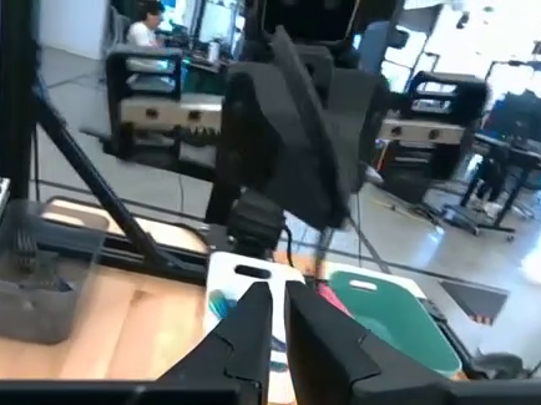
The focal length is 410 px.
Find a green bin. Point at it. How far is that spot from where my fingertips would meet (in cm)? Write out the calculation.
Where the fingertips would meet: pixel (281, 294), depth ≈ 10.9 cm
Green bin: pixel (383, 304), depth ≈ 67.0 cm
Forward = object depth - fingertip depth = 67.0 - 10.9 = 56.1 cm
Right of the fingertips ≈ 22.3 cm
Down from the fingertips ≈ 11.2 cm
Straight-line distance = sqrt(forward^2 + right^2 + down^2) = sqrt(56.1^2 + 22.3^2 + 11.2^2) = 61.4 cm
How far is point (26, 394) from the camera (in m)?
0.035
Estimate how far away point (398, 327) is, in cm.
64.8
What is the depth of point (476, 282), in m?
3.155
